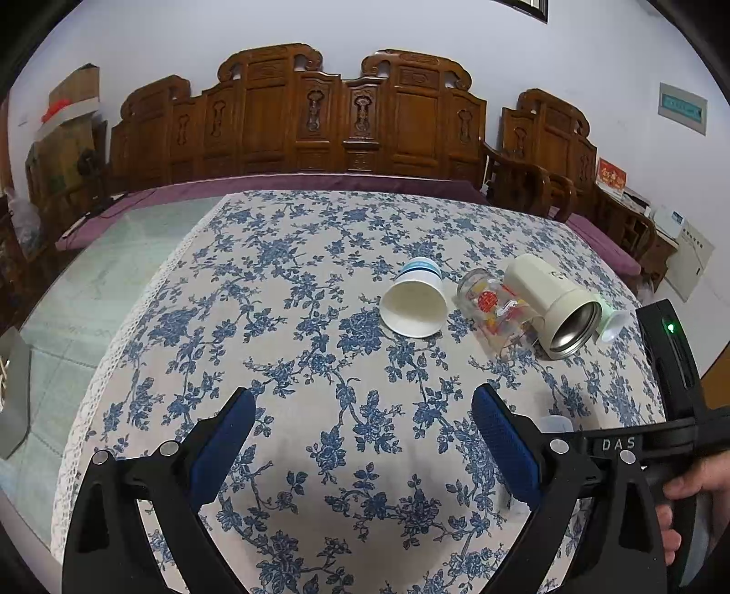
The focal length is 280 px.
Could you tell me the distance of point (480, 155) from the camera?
44.49 inches

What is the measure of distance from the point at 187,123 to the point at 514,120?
65.92 inches

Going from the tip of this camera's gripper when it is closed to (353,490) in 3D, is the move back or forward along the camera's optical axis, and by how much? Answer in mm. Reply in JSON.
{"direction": "forward", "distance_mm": 52}

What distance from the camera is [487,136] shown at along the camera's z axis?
1.139 m

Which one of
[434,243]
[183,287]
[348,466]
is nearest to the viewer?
[348,466]

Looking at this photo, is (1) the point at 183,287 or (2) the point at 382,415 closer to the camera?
(2) the point at 382,415

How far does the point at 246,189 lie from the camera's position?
0.970 m

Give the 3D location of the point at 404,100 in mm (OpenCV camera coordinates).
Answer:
(187, -969, 1019)

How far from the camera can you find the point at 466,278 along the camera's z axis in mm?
326

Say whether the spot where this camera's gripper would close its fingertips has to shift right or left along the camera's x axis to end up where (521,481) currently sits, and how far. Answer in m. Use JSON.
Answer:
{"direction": "right", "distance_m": 0.048}

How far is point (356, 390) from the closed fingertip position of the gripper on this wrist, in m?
0.127

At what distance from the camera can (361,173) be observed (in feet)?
3.842

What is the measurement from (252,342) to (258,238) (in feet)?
0.747

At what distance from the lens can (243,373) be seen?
0.824 feet

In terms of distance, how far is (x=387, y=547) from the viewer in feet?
0.488

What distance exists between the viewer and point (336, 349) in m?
0.287

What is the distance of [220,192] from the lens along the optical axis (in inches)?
37.55

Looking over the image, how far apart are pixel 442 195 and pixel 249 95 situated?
3.378 feet

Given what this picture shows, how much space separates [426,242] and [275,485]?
0.426 metres

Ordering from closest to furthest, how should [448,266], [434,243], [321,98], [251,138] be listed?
[448,266] → [434,243] → [321,98] → [251,138]

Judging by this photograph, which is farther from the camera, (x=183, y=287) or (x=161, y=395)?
(x=183, y=287)

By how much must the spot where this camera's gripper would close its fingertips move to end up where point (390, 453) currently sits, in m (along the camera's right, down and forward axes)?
(0.022, 0.081, 0.077)

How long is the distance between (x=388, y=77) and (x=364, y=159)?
443mm

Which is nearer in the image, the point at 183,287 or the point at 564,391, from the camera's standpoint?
the point at 564,391

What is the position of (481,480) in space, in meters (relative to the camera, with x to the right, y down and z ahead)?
(0.097, 0.142, 0.189)

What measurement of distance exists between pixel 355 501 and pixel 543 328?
26.1 cm

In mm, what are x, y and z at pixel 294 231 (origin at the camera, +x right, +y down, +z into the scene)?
(-122, -139, 470)
